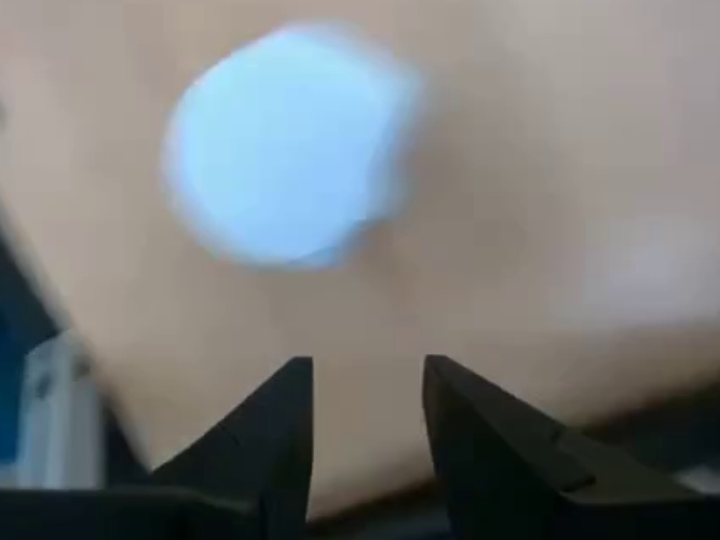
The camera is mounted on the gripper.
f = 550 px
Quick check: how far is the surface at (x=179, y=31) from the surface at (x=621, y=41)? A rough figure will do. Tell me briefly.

Best guess: 5in.

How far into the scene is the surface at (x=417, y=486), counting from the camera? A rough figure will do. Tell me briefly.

Maybe 8in.

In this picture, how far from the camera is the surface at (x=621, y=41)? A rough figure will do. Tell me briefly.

6in, roughly.

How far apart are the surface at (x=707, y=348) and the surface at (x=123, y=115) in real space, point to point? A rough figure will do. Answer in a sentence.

That's roughly 8in.

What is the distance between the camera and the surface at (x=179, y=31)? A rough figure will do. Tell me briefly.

Approximately 7in.

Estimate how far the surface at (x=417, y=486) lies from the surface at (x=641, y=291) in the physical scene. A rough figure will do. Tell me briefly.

Roughly 4in.

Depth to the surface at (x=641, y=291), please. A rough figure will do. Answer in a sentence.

The camera is 7in from the surface at (x=641, y=291).

